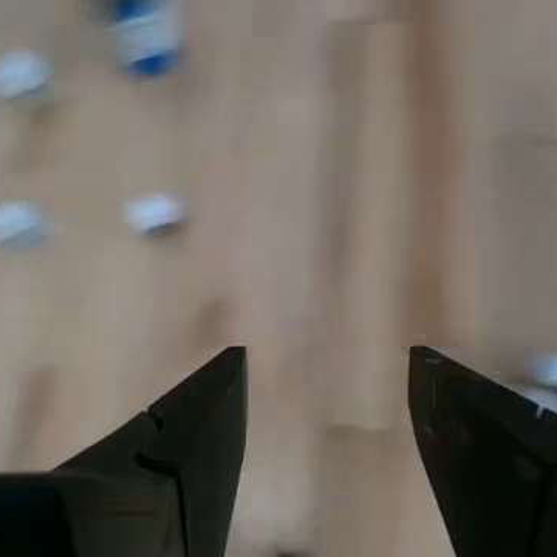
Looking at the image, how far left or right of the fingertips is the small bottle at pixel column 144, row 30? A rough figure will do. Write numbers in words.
four inches to the left
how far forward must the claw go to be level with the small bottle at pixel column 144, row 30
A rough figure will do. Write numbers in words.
ten inches
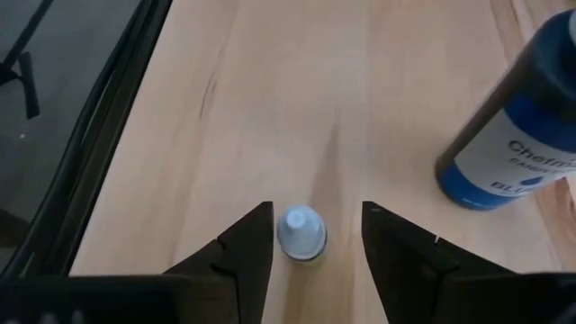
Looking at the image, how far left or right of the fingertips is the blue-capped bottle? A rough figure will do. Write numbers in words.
two inches to the right
